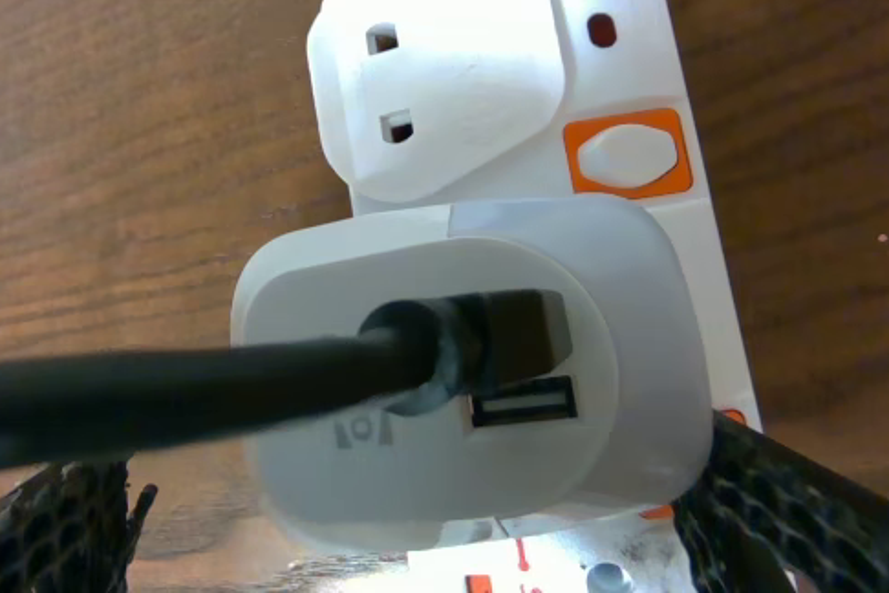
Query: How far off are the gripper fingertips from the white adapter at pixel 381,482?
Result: 0.014 m
